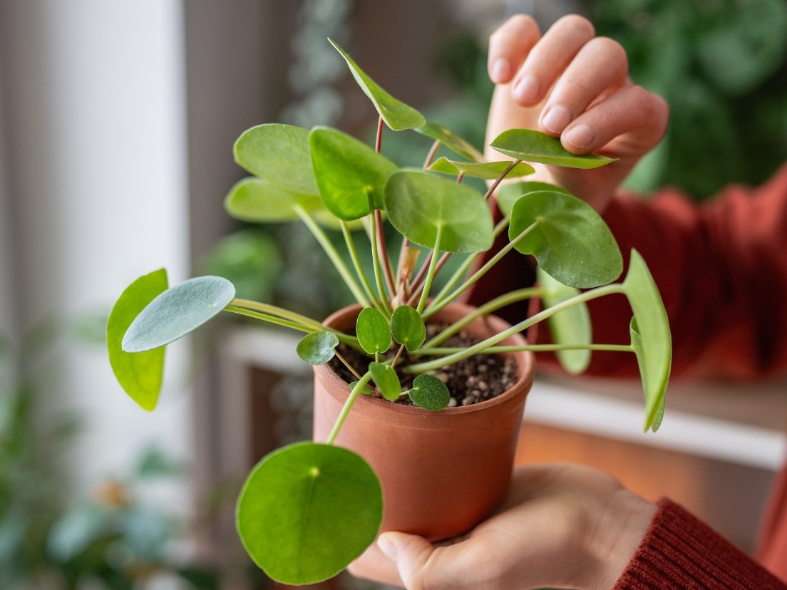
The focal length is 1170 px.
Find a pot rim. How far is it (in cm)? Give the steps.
Position in the image: (456, 410)
Edge pixels: (319, 375), (534, 371)
Apparent span = sqrt((534 - 319)^2 + (375 - 371)^2) = 215 px
Physical span: about 9.6 cm
Depth = focal length * physical span / apparent span = 1170 * 9.6 / 215 = 52.2 cm
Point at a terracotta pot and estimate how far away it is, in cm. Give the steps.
Position in the image: (431, 443)
Edge pixels: (314, 377), (508, 484)
Apparent span = sqrt((508 - 314)^2 + (484 - 377)^2) = 222 px
Physical span: about 9.8 cm
Depth = focal length * physical span / apparent span = 1170 * 9.8 / 222 = 51.6 cm
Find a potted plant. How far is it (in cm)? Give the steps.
Position in the image: (399, 335)
Edge pixels: (239, 499), (599, 157)
Apparent span = sqrt((599 - 239)^2 + (499 - 157)^2) = 497 px
Physical span: about 21.2 cm
Depth = focal length * physical span / apparent span = 1170 * 21.2 / 497 = 49.9 cm
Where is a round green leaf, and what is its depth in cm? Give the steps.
Position in the image: (650, 337)
Edge pixels: (636, 250), (659, 426)
Apparent span = sqrt((659 - 636)^2 + (426 - 250)^2) = 177 px
Physical span: about 6.6 cm
Depth = focal length * physical span / apparent span = 1170 * 6.6 / 177 = 43.6 cm
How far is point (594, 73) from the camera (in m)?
0.55
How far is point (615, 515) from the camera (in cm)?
56.1
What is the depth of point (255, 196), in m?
0.58
